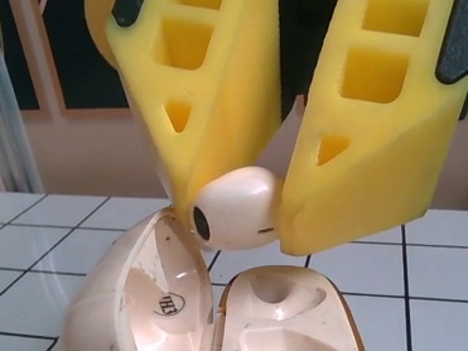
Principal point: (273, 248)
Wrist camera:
### xyz of the lid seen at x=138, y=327 relative to the camera, in cm, axes x right, y forward, z up.
[-1.8, 6.6, -1.1]

### Along the camera axes (x right, y forward, z up), how far is the pale beige curved plastic earbud from the camera in each direction? Give signed values in cm.
[-0.6, 8.2, 0.7]

